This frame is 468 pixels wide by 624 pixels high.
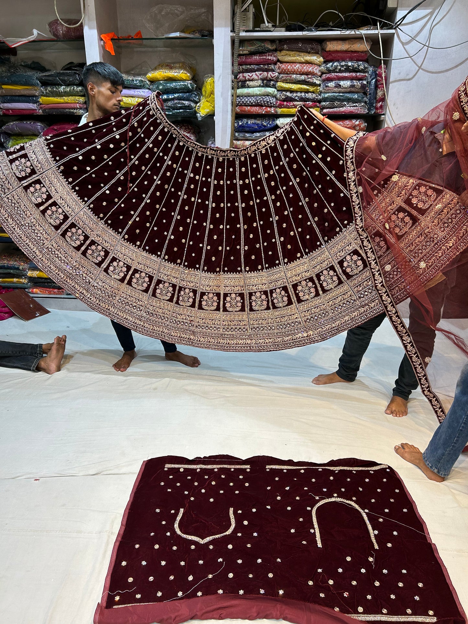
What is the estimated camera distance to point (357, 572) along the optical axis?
4.14 ft

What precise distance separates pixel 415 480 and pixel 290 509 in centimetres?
50

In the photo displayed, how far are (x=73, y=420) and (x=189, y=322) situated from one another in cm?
68

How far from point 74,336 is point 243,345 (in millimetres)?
1346

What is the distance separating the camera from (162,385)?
2217 millimetres

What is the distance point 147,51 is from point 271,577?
10.8 ft

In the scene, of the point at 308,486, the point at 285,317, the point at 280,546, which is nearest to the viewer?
the point at 280,546

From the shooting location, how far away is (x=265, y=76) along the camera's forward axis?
287 cm

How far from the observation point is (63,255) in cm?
205

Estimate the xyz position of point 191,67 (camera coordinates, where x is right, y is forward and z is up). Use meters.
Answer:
(-0.29, 3.05, 1.70)

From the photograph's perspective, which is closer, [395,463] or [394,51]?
[395,463]

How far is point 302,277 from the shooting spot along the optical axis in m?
1.97

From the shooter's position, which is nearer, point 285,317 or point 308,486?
point 308,486

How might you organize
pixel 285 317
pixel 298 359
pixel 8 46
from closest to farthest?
1. pixel 285 317
2. pixel 298 359
3. pixel 8 46

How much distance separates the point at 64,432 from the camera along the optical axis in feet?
6.05

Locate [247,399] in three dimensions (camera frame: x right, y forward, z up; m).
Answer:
(0.06, 2.12, -0.42)

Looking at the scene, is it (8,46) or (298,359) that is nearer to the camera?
(298,359)

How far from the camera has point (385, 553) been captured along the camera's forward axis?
132cm

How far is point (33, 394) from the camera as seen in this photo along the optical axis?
211 centimetres

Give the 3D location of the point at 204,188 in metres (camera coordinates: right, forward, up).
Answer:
(-0.14, 2.07, 0.58)

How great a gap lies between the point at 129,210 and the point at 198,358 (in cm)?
93

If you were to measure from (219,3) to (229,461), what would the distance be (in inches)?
105

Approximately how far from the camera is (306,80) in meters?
2.88
